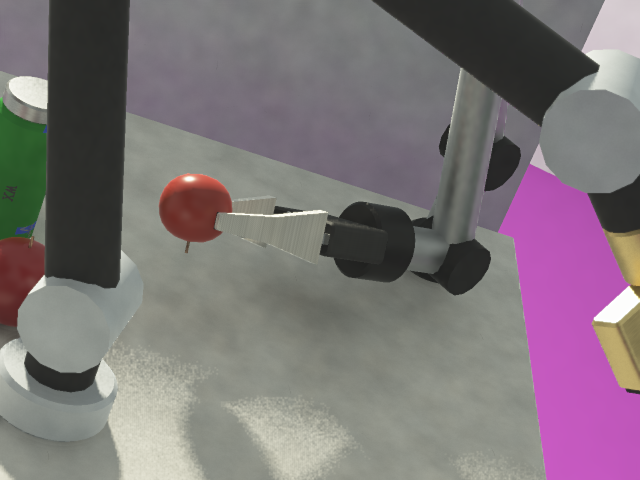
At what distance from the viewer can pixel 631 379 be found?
4.317 feet

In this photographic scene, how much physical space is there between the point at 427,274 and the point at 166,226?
0.35m

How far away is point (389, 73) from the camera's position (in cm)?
205.7

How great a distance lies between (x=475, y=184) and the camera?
5.799ft

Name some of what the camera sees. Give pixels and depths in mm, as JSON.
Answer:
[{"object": "jar", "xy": [22, 155], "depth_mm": 1630}]

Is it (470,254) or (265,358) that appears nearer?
(265,358)

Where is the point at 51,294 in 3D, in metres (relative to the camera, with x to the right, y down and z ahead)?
(-0.192, 0.039, 1.425)

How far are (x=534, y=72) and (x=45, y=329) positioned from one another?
0.41 m

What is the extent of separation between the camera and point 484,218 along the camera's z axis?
7.019 feet

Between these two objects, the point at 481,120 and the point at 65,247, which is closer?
the point at 65,247

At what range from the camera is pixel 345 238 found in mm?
1678

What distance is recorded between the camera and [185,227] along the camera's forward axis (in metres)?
1.61

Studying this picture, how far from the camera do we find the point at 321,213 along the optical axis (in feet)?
5.45

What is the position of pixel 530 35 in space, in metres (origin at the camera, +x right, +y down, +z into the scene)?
(0.134, -0.130, 1.268)

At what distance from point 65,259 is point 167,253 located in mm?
343

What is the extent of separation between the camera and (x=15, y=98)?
63.58 inches

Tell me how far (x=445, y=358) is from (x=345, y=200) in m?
0.26

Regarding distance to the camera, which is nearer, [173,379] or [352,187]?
[173,379]
